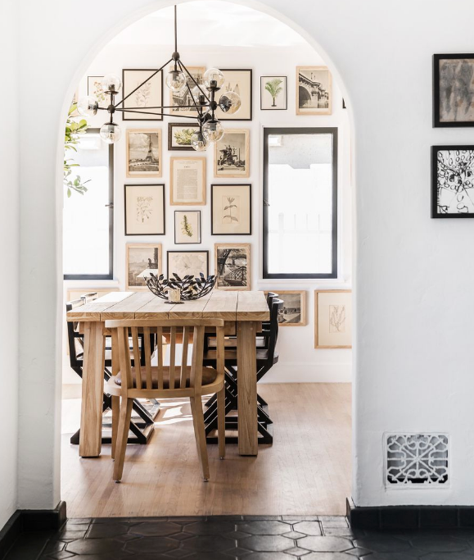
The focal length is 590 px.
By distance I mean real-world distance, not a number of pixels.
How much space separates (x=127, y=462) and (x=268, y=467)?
0.81m

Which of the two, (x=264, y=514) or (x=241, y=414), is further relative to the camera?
(x=241, y=414)

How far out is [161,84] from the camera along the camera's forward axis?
17.3 feet

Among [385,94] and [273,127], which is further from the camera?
[273,127]

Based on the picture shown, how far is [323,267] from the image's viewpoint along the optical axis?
17.7 feet

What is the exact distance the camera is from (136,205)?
17.4 ft

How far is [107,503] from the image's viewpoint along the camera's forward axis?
285 centimetres

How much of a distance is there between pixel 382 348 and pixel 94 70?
392cm

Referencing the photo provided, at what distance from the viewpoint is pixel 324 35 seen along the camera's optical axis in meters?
2.49

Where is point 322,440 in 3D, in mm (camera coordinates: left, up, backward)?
(-541, -1017, -3757)

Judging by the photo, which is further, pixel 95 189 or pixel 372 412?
pixel 95 189

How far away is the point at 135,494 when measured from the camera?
2.95 meters

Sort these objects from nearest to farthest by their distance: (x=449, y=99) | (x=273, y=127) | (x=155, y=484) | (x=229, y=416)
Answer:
(x=449, y=99) → (x=155, y=484) → (x=229, y=416) → (x=273, y=127)

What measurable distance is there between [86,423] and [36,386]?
3.24 feet

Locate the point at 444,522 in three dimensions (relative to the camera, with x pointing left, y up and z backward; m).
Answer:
(-0.90, -1.05, -2.56)

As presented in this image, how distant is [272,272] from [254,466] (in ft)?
7.64

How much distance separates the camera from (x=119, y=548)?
239cm

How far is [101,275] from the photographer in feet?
17.7

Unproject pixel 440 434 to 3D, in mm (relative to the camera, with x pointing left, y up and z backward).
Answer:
(-890, -674, -2584)

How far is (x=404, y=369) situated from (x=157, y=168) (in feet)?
11.0

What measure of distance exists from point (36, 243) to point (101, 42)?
3.01 ft

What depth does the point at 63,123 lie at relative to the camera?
8.41ft

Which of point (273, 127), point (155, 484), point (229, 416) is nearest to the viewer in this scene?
point (155, 484)
